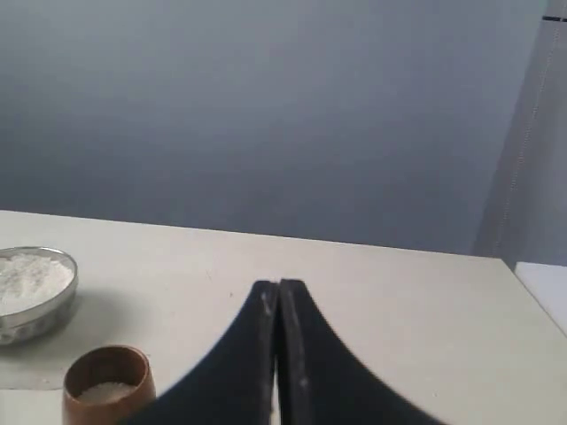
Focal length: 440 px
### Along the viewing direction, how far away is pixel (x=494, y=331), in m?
Around 0.565 m

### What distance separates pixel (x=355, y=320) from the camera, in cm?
Around 56.4 cm

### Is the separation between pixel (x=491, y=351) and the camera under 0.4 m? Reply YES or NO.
NO

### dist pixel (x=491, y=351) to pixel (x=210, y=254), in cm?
Around 40.8 cm

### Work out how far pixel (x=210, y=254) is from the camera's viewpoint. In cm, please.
Around 68.8 cm

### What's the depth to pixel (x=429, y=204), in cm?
Around 101.2 cm

